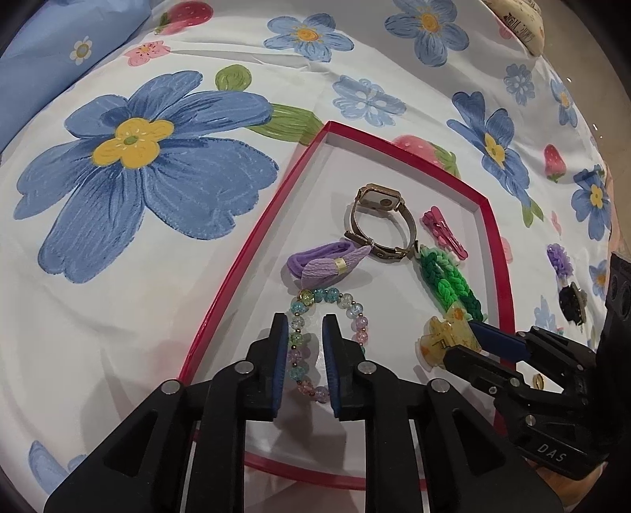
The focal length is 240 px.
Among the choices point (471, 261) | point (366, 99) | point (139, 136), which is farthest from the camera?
point (366, 99)

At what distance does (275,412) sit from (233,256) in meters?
0.102

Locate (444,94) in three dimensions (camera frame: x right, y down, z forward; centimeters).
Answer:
(27.3, -32.2, 33.2)

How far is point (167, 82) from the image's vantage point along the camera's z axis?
20.8 cm

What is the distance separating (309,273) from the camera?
0.141m

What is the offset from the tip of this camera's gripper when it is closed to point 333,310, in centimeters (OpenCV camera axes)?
(1.9, -0.3, 1.8)

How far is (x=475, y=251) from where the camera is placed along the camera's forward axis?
212mm

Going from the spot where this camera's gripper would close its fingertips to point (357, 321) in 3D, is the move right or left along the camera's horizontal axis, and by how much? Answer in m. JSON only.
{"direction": "right", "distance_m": 0.034}

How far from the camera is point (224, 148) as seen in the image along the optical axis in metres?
0.185

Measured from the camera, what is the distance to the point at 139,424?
4.7 cm

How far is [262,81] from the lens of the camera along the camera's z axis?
24.9 centimetres

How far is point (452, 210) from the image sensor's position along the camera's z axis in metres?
0.235

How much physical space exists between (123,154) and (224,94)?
134mm

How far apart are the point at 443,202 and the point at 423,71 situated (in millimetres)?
298

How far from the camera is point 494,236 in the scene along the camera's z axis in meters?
0.200

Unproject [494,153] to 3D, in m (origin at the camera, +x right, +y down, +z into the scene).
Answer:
(0.397, -0.221, 0.356)

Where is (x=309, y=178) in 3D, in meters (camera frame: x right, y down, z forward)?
(0.005, -0.070, 0.201)

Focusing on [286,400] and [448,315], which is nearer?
[286,400]

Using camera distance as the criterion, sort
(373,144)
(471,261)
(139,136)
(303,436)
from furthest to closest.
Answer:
(373,144), (471,261), (139,136), (303,436)

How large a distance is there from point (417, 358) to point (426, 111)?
1.230ft

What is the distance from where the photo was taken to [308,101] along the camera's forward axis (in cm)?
25.9

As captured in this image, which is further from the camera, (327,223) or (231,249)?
(327,223)

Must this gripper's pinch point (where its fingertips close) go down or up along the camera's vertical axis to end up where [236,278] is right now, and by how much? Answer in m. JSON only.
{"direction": "up", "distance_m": 0.025}

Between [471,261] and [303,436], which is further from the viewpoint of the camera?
[471,261]

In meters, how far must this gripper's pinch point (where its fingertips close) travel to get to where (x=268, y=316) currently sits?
0.022

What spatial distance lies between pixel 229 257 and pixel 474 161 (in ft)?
1.263

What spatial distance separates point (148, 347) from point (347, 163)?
228mm
